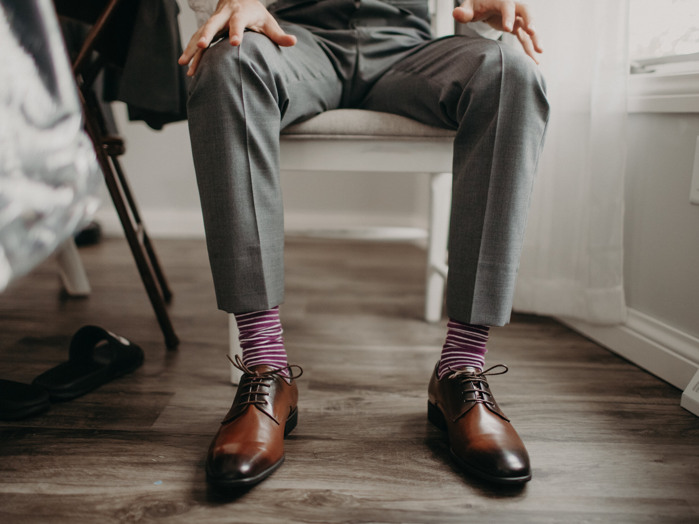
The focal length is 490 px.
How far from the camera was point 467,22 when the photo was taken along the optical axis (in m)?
0.68

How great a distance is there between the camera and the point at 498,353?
947 millimetres

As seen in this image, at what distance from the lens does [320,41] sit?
0.80m

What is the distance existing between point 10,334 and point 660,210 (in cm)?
127

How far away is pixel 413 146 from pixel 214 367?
521mm

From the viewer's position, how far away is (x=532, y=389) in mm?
802

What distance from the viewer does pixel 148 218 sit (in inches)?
77.3

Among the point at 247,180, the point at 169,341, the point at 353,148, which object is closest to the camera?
the point at 247,180

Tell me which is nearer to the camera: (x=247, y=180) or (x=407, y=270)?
(x=247, y=180)

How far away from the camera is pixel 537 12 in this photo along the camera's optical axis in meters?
0.94

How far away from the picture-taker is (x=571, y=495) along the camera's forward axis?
0.55 meters

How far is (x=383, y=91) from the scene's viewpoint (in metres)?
0.81

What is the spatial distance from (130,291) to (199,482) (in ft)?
2.80

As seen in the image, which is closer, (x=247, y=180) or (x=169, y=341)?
(x=247, y=180)

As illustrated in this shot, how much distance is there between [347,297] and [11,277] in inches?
40.4

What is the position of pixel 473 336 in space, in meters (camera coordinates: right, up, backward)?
(0.17, -0.10, -0.65)

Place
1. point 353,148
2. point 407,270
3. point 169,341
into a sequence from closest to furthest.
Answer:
point 353,148, point 169,341, point 407,270

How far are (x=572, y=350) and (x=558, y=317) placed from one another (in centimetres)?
18

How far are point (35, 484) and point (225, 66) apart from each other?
20.8 inches

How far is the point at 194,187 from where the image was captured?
1930 mm

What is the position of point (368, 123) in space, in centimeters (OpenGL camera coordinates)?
(3, 22, -79)

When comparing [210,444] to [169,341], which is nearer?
[210,444]

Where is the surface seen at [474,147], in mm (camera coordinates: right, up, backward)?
(161, 148, -627)
